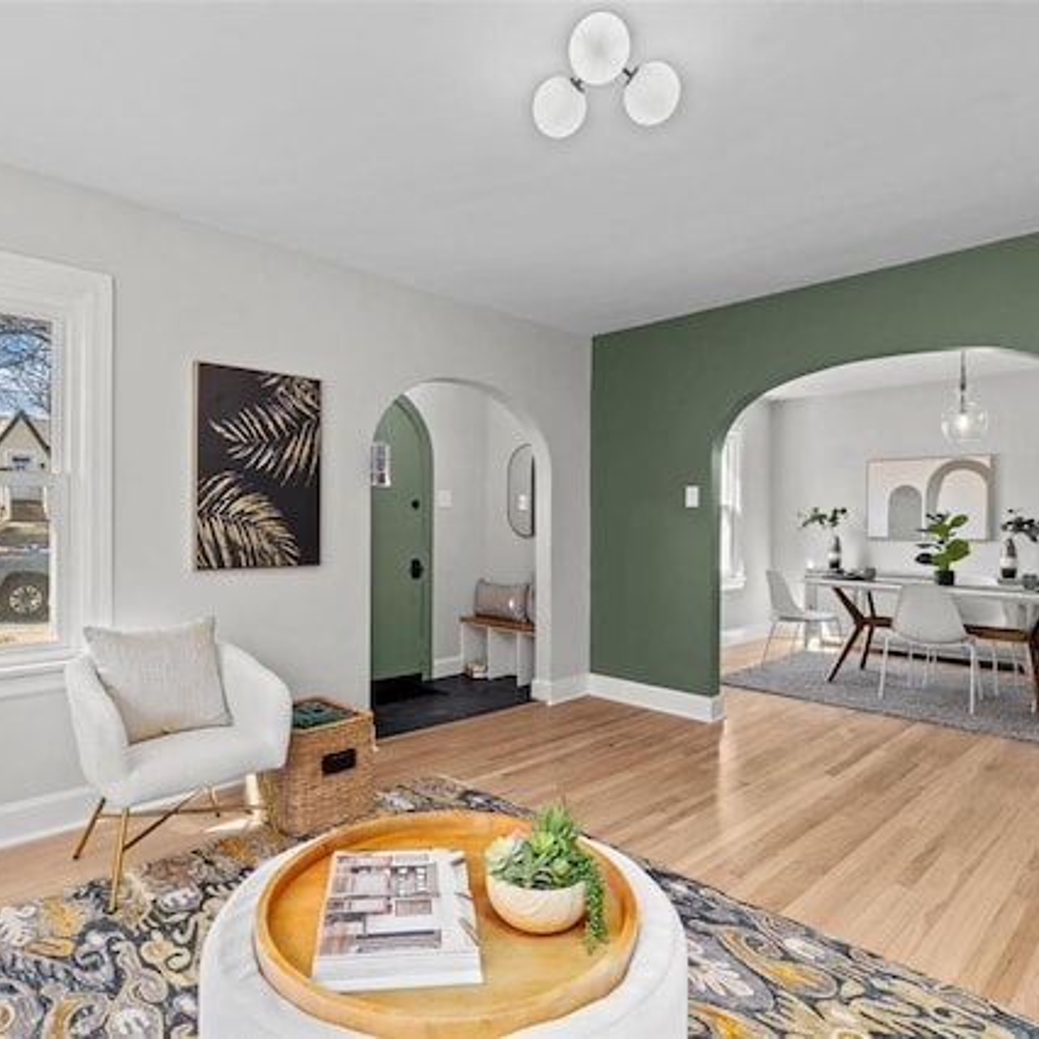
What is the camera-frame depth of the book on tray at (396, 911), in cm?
139.9
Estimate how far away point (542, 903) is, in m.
1.406
